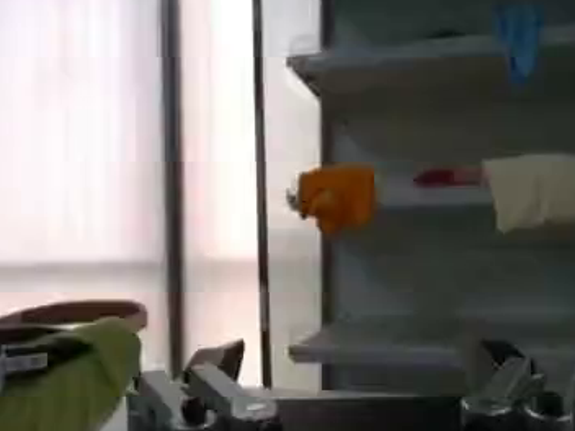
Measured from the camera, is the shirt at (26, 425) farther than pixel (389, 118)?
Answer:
Nope
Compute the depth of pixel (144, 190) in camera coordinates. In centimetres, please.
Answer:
Roughly 221 cm from the viewpoint.
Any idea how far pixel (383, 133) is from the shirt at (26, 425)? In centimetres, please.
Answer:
Roughly 140 cm.
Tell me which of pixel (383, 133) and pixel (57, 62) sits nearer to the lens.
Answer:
The nearer one is pixel (383, 133).
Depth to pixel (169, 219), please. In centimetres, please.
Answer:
Approximately 213 cm.
